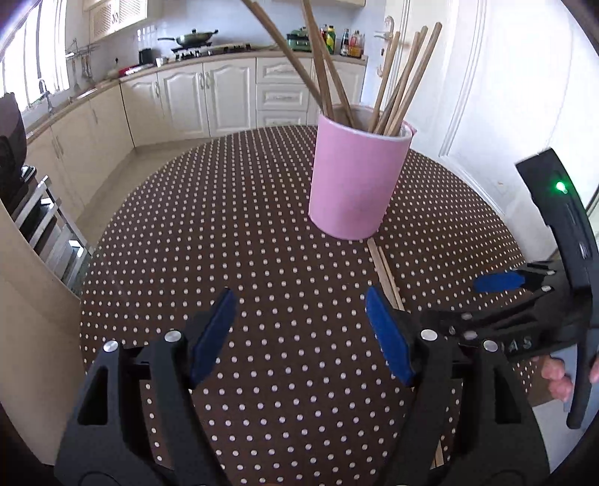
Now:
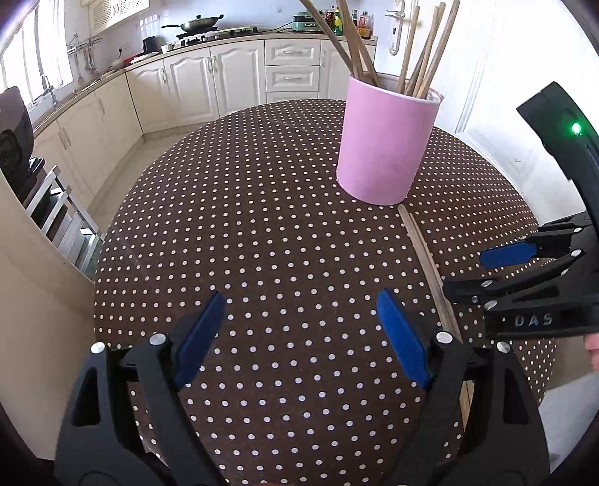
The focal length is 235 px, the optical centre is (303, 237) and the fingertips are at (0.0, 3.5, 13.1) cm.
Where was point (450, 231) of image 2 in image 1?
[421, 264]
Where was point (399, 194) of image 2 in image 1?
[369, 230]
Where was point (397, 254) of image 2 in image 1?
[363, 289]
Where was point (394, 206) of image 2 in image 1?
[364, 241]
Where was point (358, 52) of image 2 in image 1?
[328, 88]
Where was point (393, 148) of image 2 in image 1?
[361, 187]
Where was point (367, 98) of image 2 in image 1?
[335, 137]
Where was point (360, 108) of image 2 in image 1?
[329, 147]
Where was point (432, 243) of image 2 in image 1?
[400, 278]
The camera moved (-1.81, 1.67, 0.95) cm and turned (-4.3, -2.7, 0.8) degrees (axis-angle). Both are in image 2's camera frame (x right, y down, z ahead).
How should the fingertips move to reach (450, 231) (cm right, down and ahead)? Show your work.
Match in image 1: (421, 264)
Lens distortion: too large to triangulate
Estimated depth ≈ 21.0 cm
Right of the camera ≈ 15.3 cm
Down from the camera ≈ -0.6 cm
Offset = (right, down, depth) − fingertips = (15.3, -0.6, 21.0) − (0.0, 3.5, 13.1) = (15.3, -4.1, 7.9) cm
Is that point where the fingertips would close? no
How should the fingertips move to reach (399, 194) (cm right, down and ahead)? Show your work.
Match in image 1: (369, 230)
Lens distortion: too large to triangulate
Estimated depth ≈ 22.1 cm
Right of the camera ≈ 9.7 cm
Down from the camera ≈ -4.3 cm
Offset = (right, down, depth) − fingertips = (9.7, -4.3, 22.1) − (0.0, 3.5, 13.1) = (9.7, -7.8, 9.0) cm
Is that point where the fingertips would close? no
